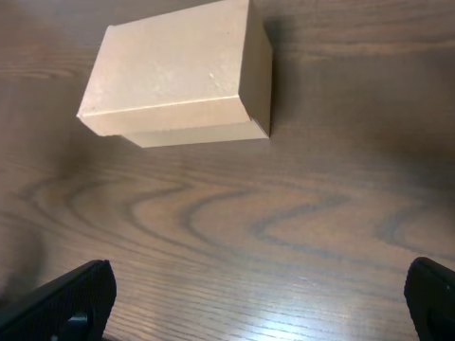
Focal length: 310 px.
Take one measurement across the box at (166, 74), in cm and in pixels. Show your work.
True span ≈ 21.5 cm
Endpoints: (89, 80), (271, 67)
Apparent span = √((271 - 89)² + (80 - 67)²) = 182 px
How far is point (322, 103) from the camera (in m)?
0.378
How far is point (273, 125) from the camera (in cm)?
39.0
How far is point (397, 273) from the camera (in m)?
0.301
